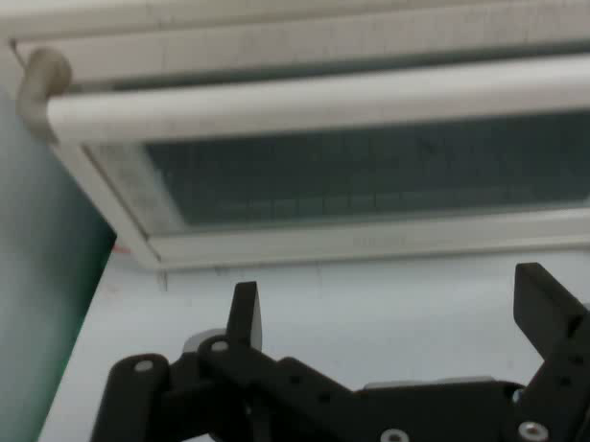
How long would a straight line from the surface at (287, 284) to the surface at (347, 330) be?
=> Looks like 7.2 centimetres.
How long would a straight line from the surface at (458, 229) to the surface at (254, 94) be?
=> Looks like 28.5 centimetres.
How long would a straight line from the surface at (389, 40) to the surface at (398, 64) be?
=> Looks like 1.7 centimetres.
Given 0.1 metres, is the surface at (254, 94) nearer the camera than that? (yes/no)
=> no
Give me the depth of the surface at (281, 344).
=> 50.1 centimetres.
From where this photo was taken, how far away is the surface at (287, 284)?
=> About 53.7 centimetres.
